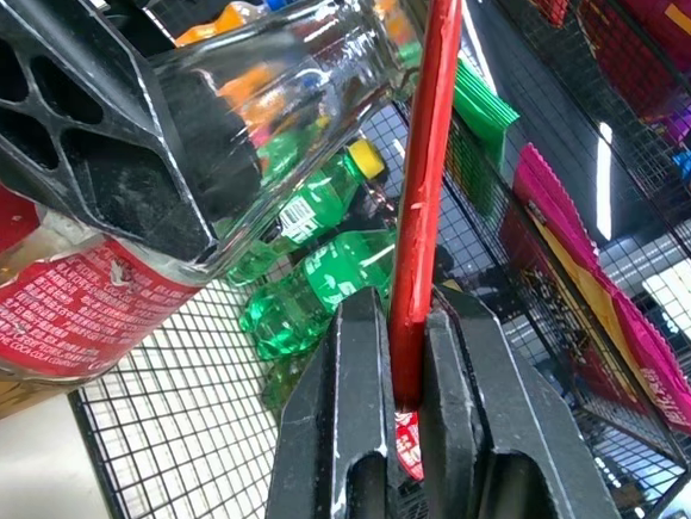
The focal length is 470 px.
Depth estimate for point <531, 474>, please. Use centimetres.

5.7 centimetres.

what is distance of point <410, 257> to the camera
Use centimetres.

8.2 centimetres.

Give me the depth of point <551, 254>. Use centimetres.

22.8 centimetres.

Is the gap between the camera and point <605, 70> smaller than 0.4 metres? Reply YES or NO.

YES.

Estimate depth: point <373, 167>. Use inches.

14.4 inches.

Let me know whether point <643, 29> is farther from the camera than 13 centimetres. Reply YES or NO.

YES.

